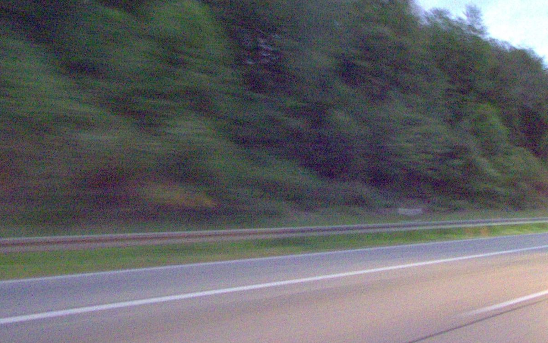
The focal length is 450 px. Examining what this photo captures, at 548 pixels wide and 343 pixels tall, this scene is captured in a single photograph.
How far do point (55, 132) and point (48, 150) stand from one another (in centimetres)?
82

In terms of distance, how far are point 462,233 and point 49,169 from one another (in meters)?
17.8

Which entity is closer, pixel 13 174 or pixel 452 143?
pixel 13 174

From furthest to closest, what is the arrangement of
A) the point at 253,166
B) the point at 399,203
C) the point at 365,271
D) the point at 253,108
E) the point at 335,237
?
the point at 399,203 → the point at 253,108 → the point at 253,166 → the point at 335,237 → the point at 365,271

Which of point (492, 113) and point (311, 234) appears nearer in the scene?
point (311, 234)

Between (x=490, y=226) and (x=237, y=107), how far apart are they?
2052 cm

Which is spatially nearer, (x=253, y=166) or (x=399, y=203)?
(x=253, y=166)

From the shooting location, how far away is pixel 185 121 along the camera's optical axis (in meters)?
23.4

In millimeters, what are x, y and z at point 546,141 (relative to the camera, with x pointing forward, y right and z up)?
(54485, 34825, 3860)

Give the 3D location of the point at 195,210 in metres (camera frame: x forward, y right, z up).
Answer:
(22.14, -3.68, -1.80)

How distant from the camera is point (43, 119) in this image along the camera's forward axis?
20.7m

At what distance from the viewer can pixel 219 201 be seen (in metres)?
21.6

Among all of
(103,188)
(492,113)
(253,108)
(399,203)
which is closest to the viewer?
(103,188)

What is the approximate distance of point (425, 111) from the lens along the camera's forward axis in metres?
43.8

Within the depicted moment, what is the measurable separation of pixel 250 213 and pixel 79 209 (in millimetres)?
6967

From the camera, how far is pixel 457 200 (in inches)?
1422

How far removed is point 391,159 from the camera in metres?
35.0

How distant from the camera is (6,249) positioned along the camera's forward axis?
10445 millimetres

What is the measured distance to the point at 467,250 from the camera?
14.1 m

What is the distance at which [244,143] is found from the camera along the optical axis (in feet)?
103

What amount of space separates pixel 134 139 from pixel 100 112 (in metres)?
1.92

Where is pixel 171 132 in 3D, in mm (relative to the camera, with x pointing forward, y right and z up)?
(22781, -4850, 1780)

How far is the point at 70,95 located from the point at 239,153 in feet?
33.0
